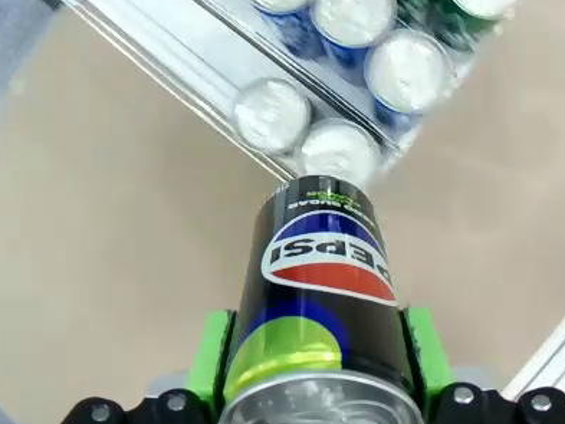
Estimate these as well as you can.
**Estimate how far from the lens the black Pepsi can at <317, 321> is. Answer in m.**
0.114 metres

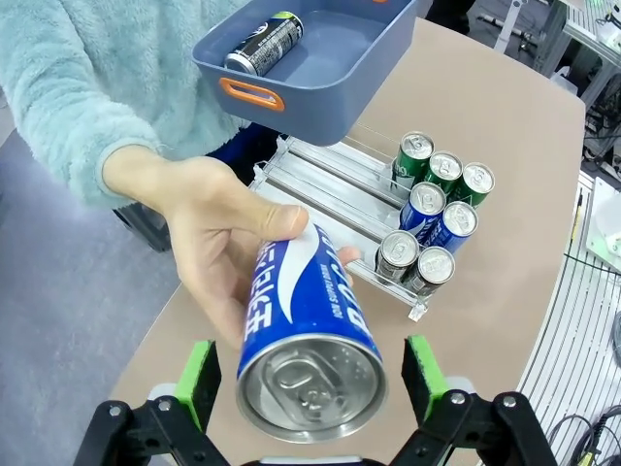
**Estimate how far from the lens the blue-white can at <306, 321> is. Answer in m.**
0.133 metres

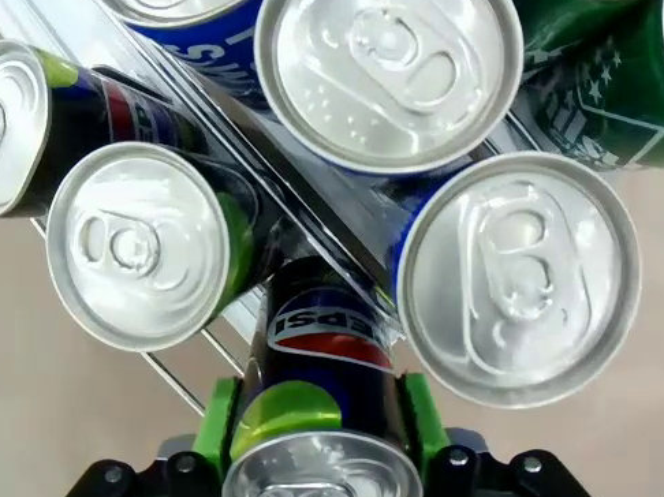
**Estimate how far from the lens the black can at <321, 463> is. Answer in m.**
0.100 metres

